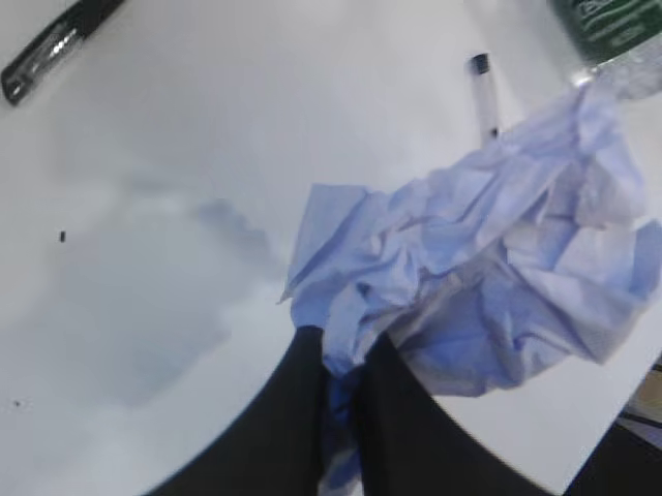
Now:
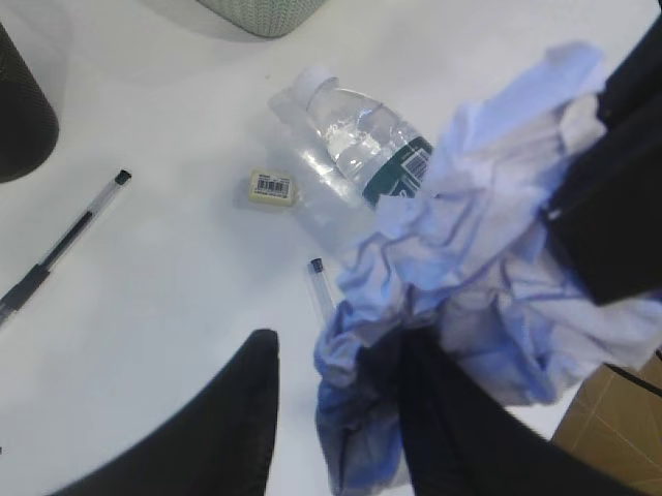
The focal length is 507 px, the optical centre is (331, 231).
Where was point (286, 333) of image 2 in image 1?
[434, 145]
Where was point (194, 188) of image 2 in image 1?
out of view
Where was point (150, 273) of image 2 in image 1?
[270, 32]
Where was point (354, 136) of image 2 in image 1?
out of view
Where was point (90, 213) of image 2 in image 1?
out of view
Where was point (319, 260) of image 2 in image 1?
[483, 57]
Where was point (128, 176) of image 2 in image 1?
out of view
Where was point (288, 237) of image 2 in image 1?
[444, 21]
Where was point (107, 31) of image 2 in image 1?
out of view
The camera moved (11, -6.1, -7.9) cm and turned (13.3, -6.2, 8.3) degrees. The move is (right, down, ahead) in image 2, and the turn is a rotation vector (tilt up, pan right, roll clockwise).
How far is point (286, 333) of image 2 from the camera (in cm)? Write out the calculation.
Match in image 1: (434, 145)
Lens distortion: small
Corrected for the turn = (434, 145) rotated by (-13.3, 6.2, -8.3) degrees = (485, 244)
Disparity in x = 485 − 286 = 199 px
Pixels from centre = 485 − 331 = 154 px
Depth = (focal length × move right − pixels from centre × move ahead) ÷ disparity = (507 × 11 − 154 × (-7.9)) ÷ 199 = (5577 − (-1216.6)) ÷ 199 = 6793.6 ÷ 199 = 34.1 cm
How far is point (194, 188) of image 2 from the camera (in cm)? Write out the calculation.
Match in image 1: out of view, so can't triangulate
Depth ≈ 36.7 cm
